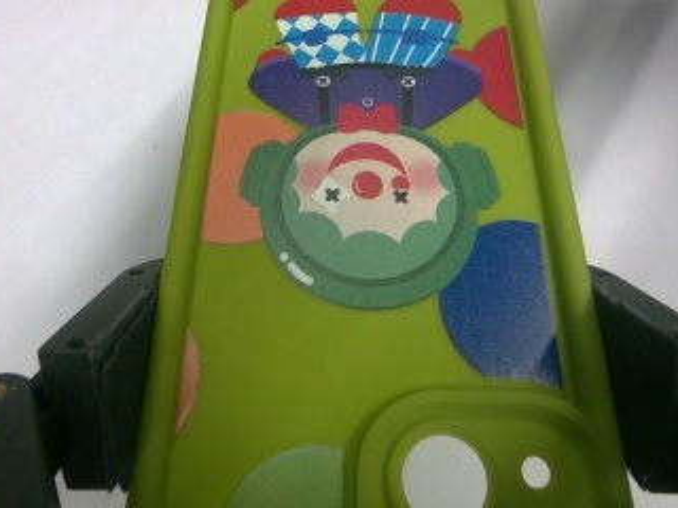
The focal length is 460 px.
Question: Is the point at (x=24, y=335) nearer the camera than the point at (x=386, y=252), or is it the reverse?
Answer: the point at (x=386, y=252)

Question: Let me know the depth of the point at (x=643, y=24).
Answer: around 20.2 centimetres

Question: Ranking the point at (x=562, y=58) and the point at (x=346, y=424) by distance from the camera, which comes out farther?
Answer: the point at (x=562, y=58)

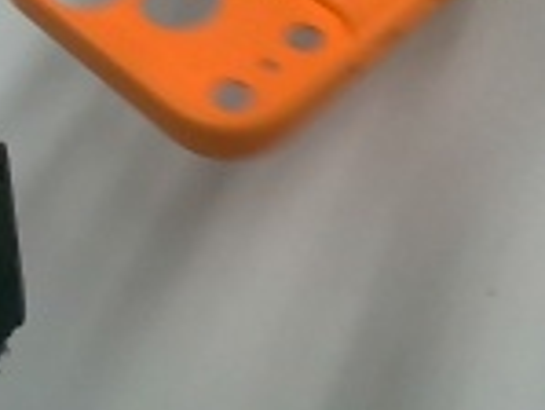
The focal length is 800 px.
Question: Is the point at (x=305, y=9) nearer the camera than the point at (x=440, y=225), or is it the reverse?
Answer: the point at (x=305, y=9)

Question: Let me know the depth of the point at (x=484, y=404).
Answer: around 19.5 centimetres

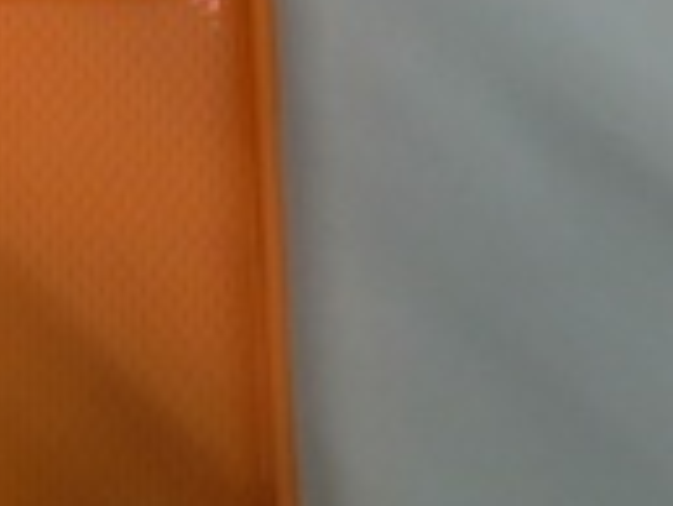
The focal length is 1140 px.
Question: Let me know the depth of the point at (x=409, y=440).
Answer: around 15.9 centimetres

